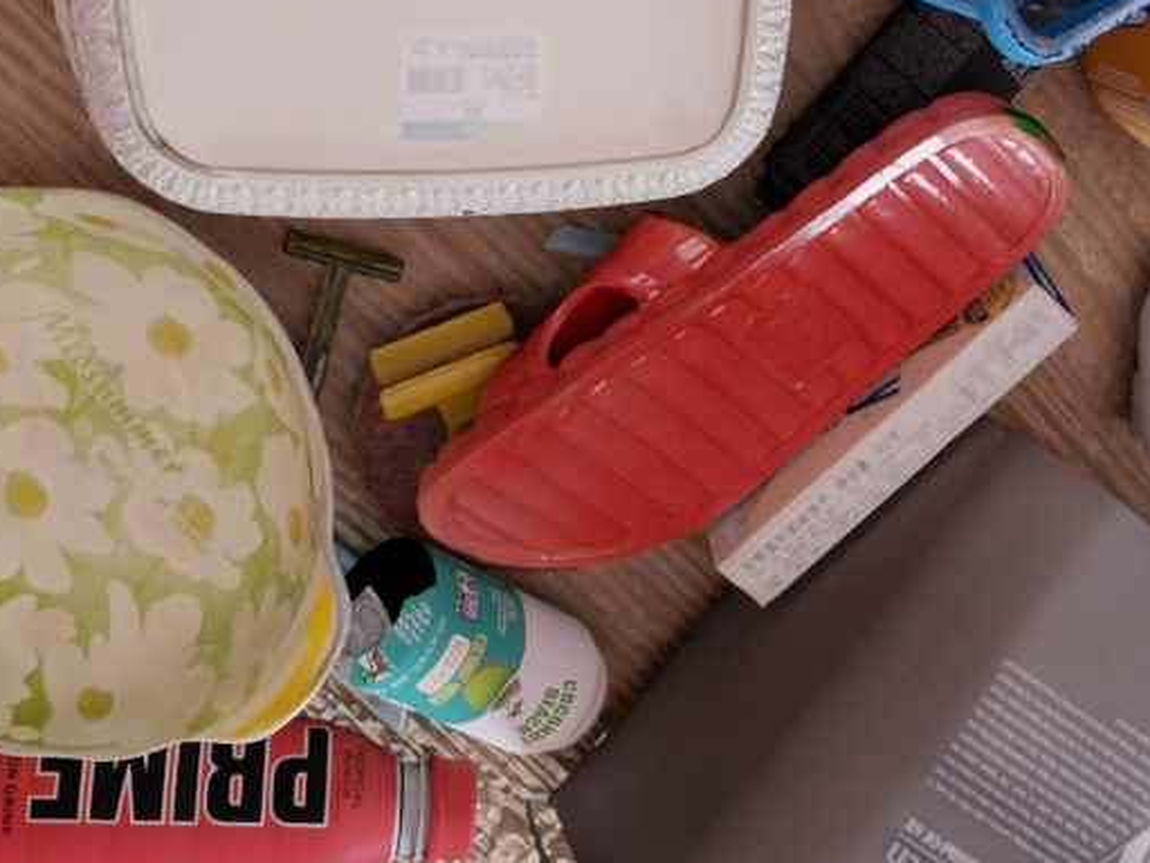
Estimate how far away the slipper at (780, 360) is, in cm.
70.0
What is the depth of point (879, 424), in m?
0.72
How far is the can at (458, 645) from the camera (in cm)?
74.1
